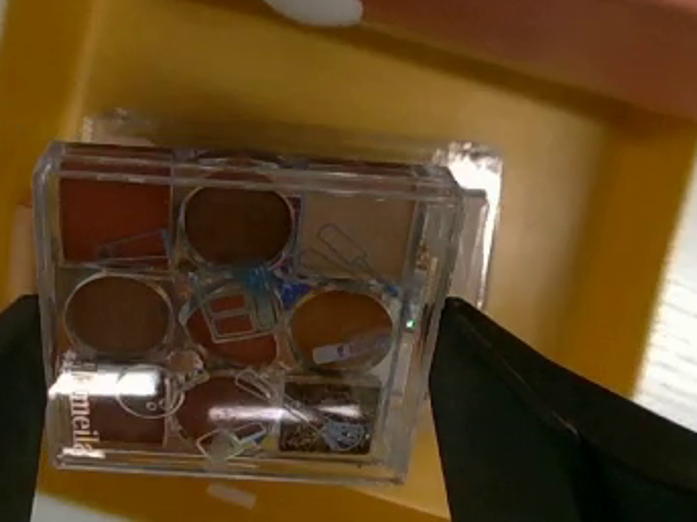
(1) Compute the norm of the vector from the spot at pixel (86, 198) to the spot at pixel (326, 210). Give it in cm. Round it.
Solution: The 3D distance between the spot at pixel (86, 198) and the spot at pixel (326, 210) comes to 4 cm.
(2) please estimate depth for the spot at pixel (551, 281)
Give it in cm. Round it.
Solution: The camera's distance to the spot at pixel (551, 281) comes out to 25 cm.
(3) As seen in the photo, which lies farther from the camera: the spot at pixel (244, 500) or the spot at pixel (297, 163)?
Solution: Ranking the spot at pixel (244, 500) and the spot at pixel (297, 163) by depth, the farther comes out as the spot at pixel (244, 500).
(4) the spot at pixel (545, 114) or the spot at pixel (326, 210) nearer to camera
Solution: Between the spot at pixel (545, 114) and the spot at pixel (326, 210), the one closer to the camera is the spot at pixel (326, 210).
(5) Less than 40 cm between the lens and the spot at pixel (439, 110)? Yes or no?
Solution: yes
